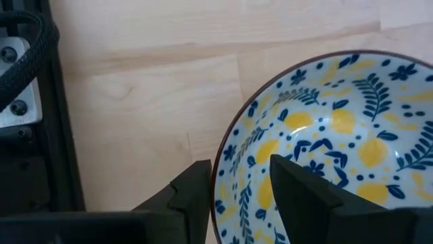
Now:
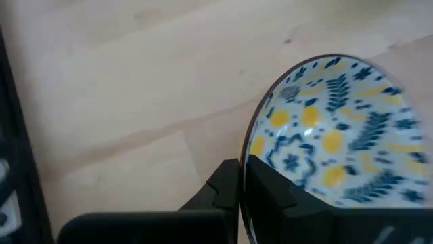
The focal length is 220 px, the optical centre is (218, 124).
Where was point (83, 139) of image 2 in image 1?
[116, 39]
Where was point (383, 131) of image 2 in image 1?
out of view
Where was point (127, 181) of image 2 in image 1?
[160, 100]
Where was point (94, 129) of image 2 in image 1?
[130, 29]
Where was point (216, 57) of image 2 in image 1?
out of view
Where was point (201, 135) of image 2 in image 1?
[257, 66]
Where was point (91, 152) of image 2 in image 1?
[124, 57]
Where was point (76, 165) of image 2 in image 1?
[105, 69]
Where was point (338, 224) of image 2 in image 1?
on the gripper
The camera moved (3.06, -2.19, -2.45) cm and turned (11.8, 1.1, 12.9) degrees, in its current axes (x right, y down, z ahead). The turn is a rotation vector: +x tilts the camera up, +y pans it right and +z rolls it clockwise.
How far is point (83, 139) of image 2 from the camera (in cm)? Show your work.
Match in image 1: (116, 39)
Lens distortion: small
Corrected for the turn = (116, 39) rotated by (-11.8, -1.1, -12.9) degrees = (105, 111)
Disparity in y = 111 - 139 = -28 px
Pixels from centre = 111 - 124 = -13 px
Depth = (focal length · move down - pixels from centre · move ahead) / disparity = (220 · (-2.19) - (-13) · (-2.45)) / (-28) = (-481.8 - 31.85) / (-28) = -513.65 / (-28) = 18.3 cm
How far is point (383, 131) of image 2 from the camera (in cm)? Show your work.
Match in image 1: out of view, so can't triangulate
Depth ≈ 14.1 cm
